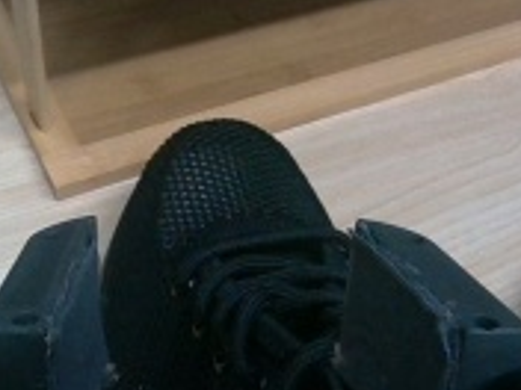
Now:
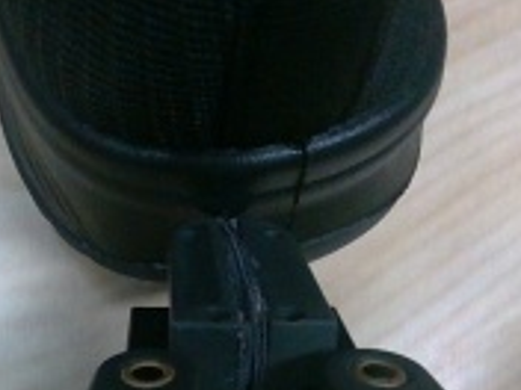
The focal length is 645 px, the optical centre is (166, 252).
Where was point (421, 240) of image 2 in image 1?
hidden
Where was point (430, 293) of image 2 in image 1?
hidden
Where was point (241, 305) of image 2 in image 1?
on the gripper
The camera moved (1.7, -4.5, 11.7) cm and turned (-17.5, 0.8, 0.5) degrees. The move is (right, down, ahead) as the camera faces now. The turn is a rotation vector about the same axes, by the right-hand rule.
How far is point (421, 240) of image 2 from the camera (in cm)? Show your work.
In image 1: hidden, so can't triangulate
Depth by eye ≈ 15.0 cm
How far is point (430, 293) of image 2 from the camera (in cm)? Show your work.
In image 1: hidden, so can't triangulate
Depth by eye ≈ 14.6 cm
